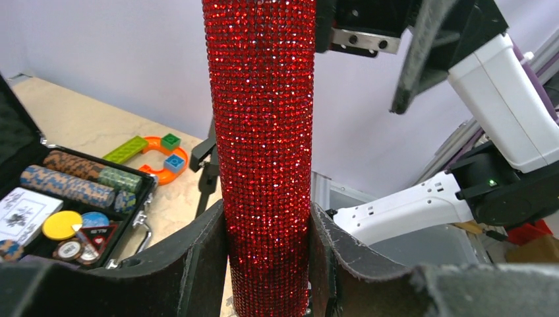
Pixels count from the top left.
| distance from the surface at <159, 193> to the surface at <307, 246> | 526 mm |
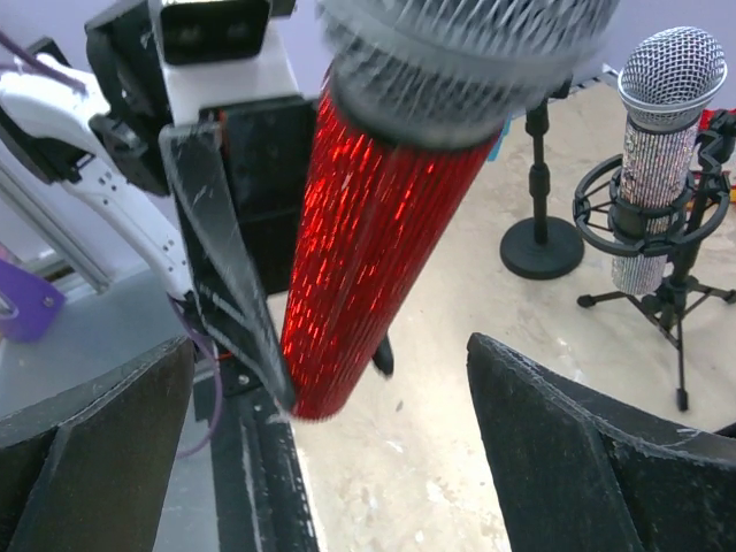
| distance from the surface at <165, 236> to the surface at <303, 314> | 482 mm |
